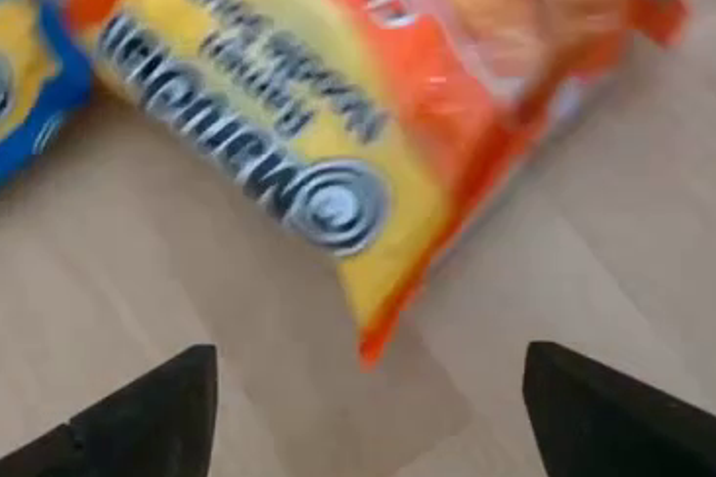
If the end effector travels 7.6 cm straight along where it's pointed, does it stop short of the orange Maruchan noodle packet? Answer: no
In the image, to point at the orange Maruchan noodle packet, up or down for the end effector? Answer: Looks like up.
